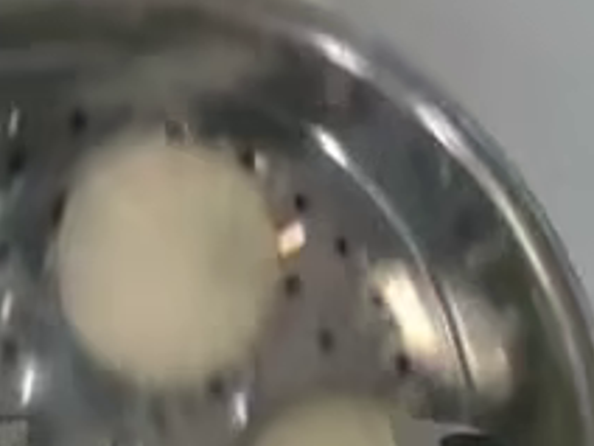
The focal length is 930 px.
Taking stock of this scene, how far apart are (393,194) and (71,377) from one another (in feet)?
0.409

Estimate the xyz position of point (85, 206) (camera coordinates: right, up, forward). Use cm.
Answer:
(-6.6, 0.5, 28.1)

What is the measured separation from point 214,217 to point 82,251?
0.136ft

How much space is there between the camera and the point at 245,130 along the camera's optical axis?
1.072 ft

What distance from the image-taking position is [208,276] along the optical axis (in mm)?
279

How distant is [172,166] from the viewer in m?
0.285

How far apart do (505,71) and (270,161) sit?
231 millimetres

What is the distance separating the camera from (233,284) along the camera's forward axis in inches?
11.13

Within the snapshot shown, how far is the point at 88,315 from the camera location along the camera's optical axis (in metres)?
0.278

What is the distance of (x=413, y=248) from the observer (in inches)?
12.93

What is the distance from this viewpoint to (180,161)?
28.9 cm

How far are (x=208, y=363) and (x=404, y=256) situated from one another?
8.4cm

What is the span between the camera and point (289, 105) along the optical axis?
314 millimetres

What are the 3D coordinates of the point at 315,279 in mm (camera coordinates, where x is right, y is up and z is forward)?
(5, -20, 337)

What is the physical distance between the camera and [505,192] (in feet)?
0.957

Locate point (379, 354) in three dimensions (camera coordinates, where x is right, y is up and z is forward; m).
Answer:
(0.028, -0.047, 0.336)
